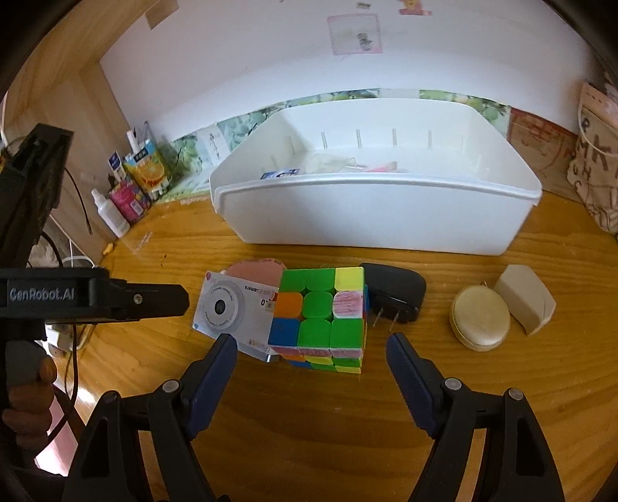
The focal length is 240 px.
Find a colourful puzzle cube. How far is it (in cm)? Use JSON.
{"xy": [318, 330], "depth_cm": 12.8}
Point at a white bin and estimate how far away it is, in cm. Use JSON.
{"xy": [468, 192], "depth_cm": 13.4}
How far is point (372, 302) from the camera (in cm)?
17.1
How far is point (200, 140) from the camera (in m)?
0.406
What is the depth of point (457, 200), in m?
0.143
